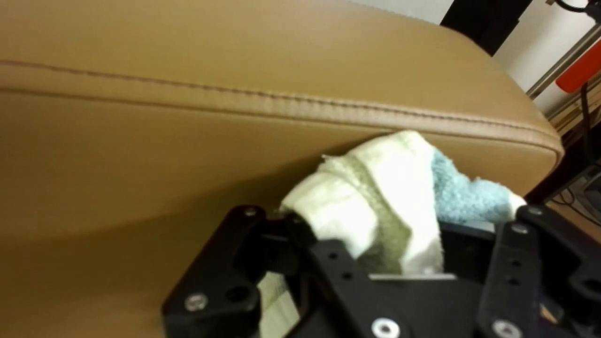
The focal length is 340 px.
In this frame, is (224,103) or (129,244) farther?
(129,244)

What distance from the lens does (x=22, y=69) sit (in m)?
0.09

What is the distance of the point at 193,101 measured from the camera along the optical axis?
0.350ft

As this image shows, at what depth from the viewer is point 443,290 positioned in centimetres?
9.4

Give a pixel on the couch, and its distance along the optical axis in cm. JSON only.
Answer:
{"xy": [141, 164], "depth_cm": 11.7}

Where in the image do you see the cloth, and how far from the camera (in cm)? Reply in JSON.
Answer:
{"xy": [407, 197], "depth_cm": 12.0}

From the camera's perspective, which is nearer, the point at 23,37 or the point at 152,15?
the point at 23,37

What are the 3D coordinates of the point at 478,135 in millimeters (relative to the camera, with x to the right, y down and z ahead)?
(75, -15, 148)

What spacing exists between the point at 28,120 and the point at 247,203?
77mm

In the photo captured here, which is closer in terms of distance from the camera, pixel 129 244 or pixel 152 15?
pixel 152 15

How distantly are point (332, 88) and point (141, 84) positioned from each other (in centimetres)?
6.5

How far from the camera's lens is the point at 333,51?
149mm

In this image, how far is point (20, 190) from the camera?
112 mm

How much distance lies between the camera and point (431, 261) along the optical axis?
11.8 centimetres

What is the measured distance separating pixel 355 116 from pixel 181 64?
0.06 metres

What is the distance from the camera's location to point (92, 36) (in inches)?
4.19

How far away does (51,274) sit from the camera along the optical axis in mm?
148

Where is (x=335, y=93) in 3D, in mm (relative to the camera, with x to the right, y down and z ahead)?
(12, -28, 127)

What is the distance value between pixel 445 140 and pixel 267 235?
0.08 meters
